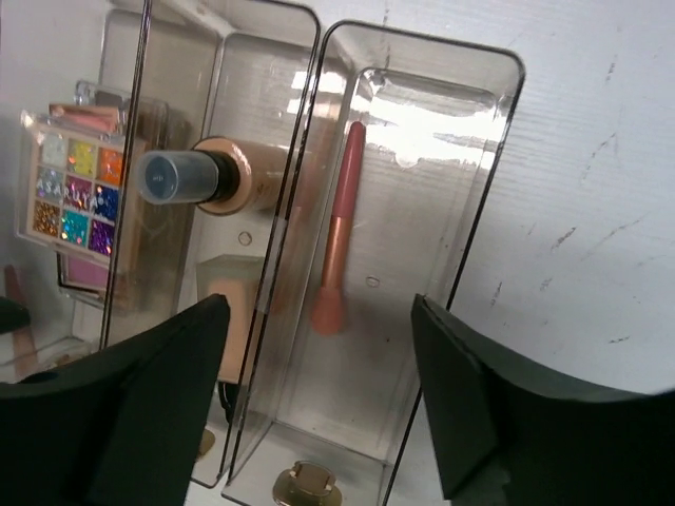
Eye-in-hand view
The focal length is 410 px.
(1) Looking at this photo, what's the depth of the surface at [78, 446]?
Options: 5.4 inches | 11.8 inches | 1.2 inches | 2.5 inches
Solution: 2.5 inches
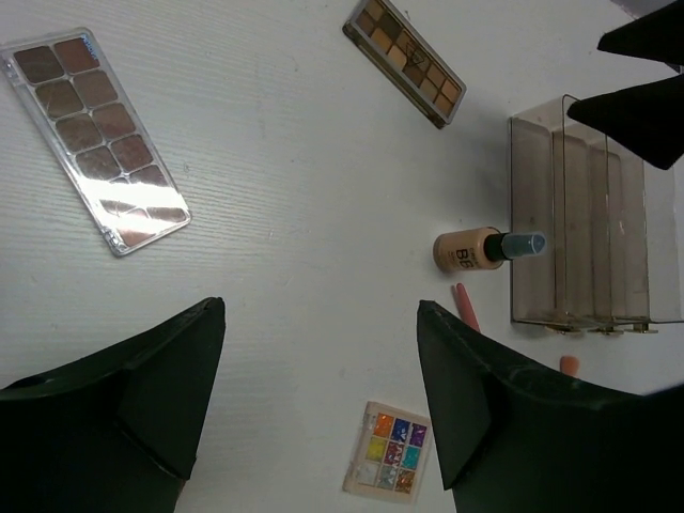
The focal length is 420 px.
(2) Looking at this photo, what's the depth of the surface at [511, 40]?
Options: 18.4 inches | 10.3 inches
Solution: 18.4 inches
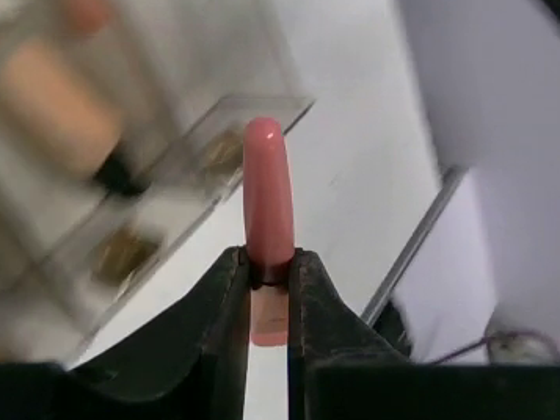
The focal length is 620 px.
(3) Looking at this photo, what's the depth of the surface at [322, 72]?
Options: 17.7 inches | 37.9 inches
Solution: 17.7 inches
